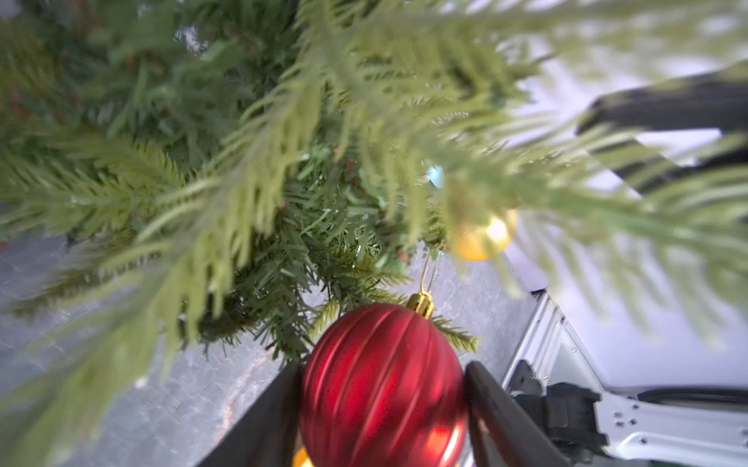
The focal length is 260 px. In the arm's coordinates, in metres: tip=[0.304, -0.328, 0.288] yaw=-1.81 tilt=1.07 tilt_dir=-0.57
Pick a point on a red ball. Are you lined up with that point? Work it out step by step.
Red ball: at (380, 383)
Spot straight below the gripper: (377, 378)
Offset right in the image ≈ -0.012 m
Offset up in the image ≈ -0.001 m
Image right, in the arm's axes = (cos(yaw), sin(yaw)) = (cos(-1.81), sin(-1.81)) = (-0.237, -0.972)
Image up, in the arm's axes = (-sin(yaw), cos(yaw)) = (0.972, -0.237)
Move = offset right * image right + offset up * image up = -0.012 * (-0.237, -0.972) + (-0.001) * (0.972, -0.237) = (0.002, 0.012) m
Target = tip + move = (0.304, -0.328) + (0.002, 0.012) = (0.306, -0.316) m
Distance to move = sqrt(0.002^2 + 0.012^2) = 0.012 m
Lined up (within 0.02 m)? 0.012 < 0.02, so yes
